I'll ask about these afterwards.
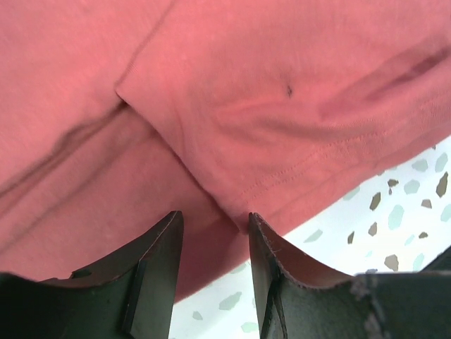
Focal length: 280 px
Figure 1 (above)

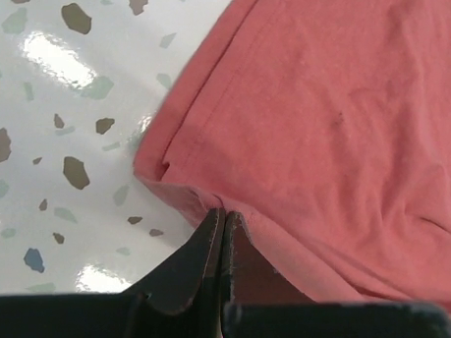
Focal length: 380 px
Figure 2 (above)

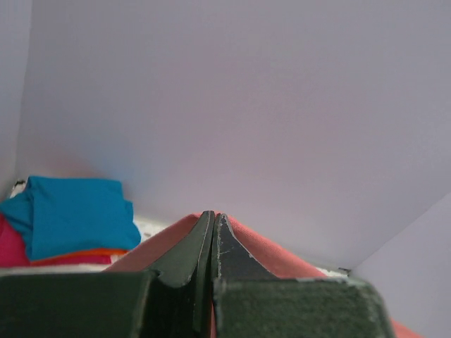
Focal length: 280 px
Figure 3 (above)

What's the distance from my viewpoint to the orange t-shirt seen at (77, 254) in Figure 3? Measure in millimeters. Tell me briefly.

It's roughly 574mm from the lens.

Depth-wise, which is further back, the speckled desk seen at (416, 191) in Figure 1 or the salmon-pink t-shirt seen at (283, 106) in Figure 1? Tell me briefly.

The speckled desk lies farther out.

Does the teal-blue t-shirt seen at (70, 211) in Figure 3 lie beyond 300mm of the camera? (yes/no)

yes

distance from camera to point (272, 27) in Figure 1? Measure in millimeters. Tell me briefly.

143mm from the camera.

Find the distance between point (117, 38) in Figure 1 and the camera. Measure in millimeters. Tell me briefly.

125mm, roughly.

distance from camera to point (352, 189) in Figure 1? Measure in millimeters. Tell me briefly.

Approximately 184mm.

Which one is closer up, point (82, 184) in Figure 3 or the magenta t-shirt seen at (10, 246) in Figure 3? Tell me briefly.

Closer: the magenta t-shirt seen at (10, 246) in Figure 3

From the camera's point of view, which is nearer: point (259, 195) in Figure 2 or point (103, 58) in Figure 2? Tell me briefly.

Point (103, 58) in Figure 2 is closest.

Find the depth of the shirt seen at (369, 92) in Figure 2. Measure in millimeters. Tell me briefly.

Looks like 307mm.

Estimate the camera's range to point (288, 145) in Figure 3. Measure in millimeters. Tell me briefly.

About 707mm from the camera.

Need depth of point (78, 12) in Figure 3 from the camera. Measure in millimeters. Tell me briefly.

It's about 493mm away.

